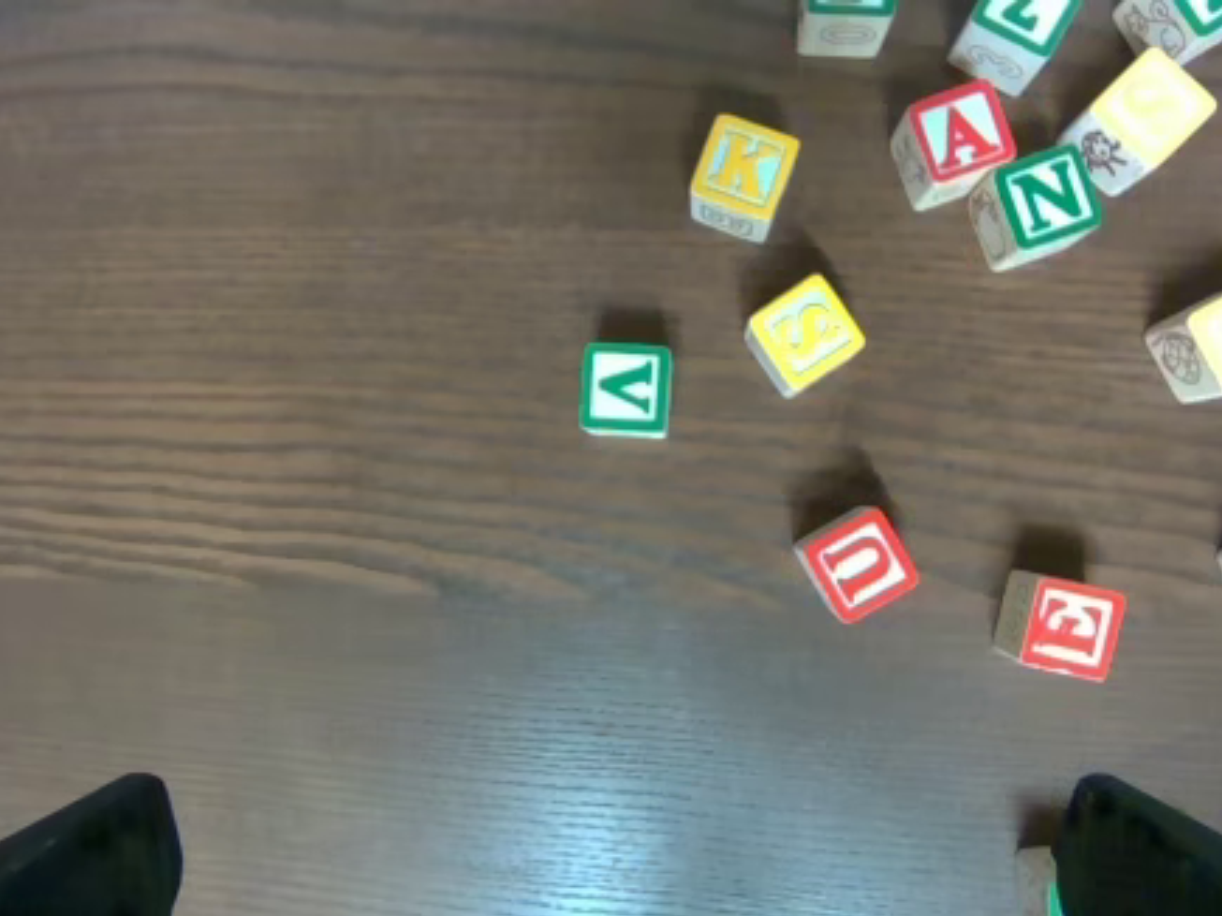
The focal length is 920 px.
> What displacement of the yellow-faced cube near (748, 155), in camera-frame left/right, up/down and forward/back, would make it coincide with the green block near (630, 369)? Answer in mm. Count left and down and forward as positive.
40, 73, 4
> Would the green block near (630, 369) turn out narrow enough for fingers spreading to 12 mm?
No.
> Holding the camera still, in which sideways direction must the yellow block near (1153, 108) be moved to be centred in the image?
left
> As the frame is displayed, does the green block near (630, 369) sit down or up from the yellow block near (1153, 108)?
down
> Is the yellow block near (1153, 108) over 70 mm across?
No.
